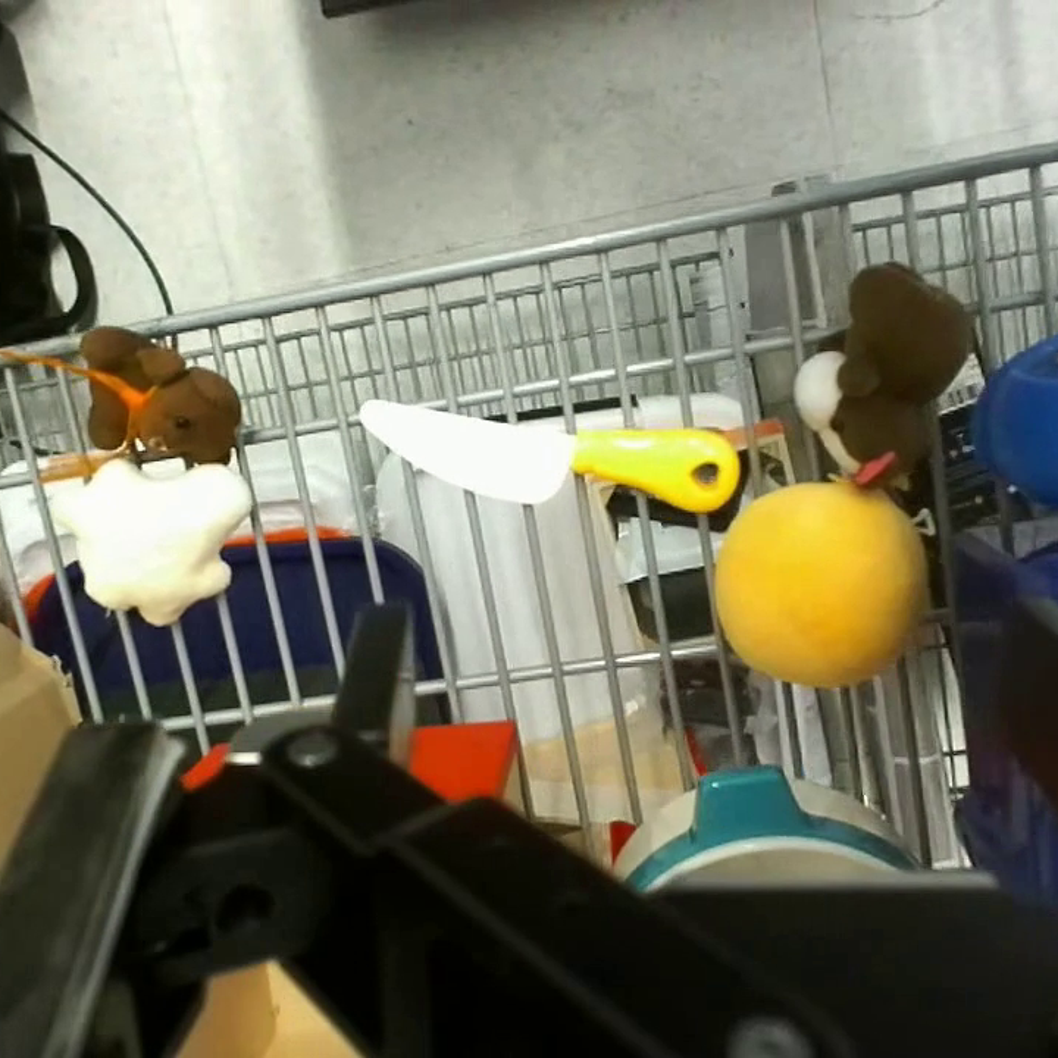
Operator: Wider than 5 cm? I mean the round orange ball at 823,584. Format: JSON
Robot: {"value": true}
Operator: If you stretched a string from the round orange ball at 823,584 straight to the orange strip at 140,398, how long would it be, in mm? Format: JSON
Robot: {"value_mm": 229}
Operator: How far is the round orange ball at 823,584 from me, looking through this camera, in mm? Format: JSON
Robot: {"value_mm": 320}
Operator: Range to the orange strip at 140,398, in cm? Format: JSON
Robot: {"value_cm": 36.1}
